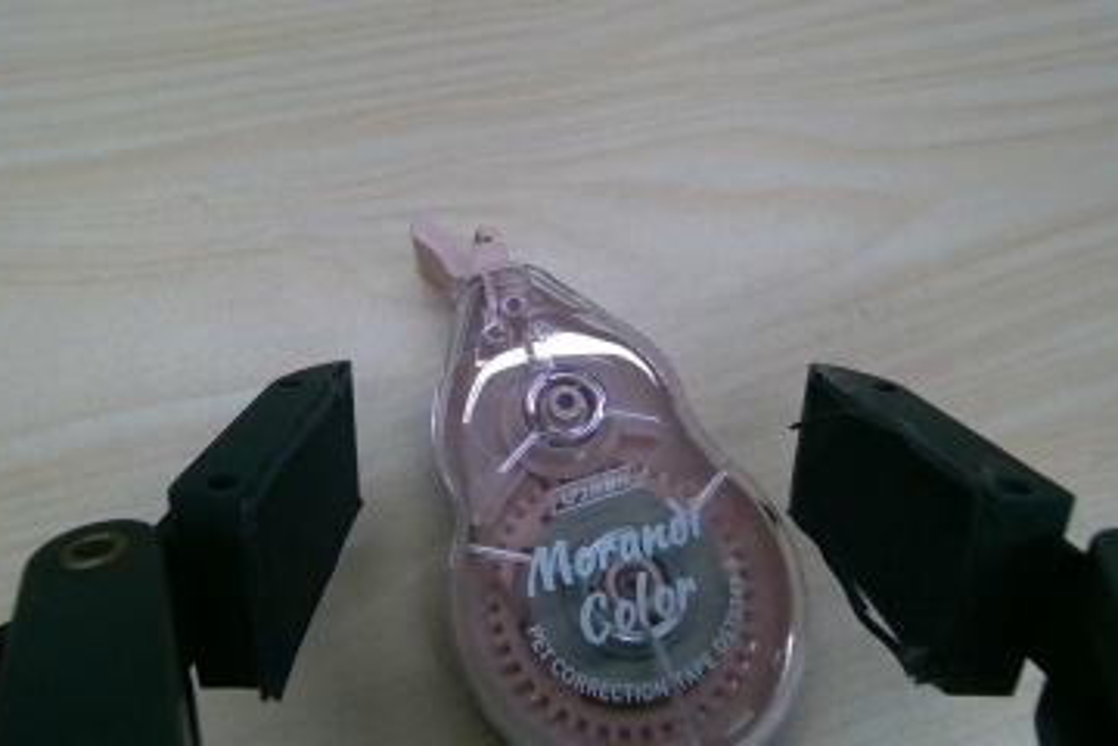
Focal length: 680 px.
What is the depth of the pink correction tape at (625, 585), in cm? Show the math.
Real size ≈ 3.5 cm
Edges: (451, 495), (732, 467)
Size in the image = sqrt((732 - 451)^2 + (495 - 467)^2) = 282 px
Depth = focal length * real size / size in the image = 680 * 3.5 / 282 = 8.4 cm
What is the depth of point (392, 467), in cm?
11.5
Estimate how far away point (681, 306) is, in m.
0.131
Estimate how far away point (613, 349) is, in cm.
8.9
